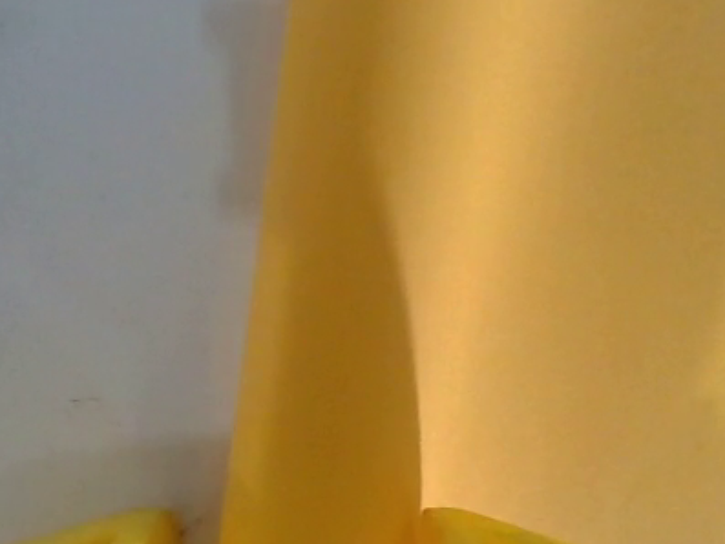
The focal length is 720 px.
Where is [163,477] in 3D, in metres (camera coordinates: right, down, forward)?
(-0.025, 0.026, 0.086)

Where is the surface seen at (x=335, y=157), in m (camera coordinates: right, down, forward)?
(-0.003, -0.013, 0.083)

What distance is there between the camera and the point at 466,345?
0.095 meters

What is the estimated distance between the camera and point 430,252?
0.090 metres

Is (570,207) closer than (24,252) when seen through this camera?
No

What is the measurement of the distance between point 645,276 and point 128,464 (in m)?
0.074

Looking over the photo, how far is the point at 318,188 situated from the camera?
0.273 ft

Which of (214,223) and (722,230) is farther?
(722,230)

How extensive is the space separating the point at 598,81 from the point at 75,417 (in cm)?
7.7

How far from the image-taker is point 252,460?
0.285ft

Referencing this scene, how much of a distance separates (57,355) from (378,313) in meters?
0.038

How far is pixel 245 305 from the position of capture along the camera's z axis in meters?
0.085

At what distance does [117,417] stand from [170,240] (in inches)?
0.88

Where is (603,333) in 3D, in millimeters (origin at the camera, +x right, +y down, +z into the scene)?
(33, 9, 103)

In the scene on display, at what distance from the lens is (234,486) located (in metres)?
0.088

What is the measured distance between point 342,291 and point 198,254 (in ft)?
0.058

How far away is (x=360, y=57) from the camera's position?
8.2cm

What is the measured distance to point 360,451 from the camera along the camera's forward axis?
0.297 ft

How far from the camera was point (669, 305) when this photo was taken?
0.106 m

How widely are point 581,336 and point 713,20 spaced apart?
4.4cm

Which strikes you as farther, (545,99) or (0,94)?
(545,99)
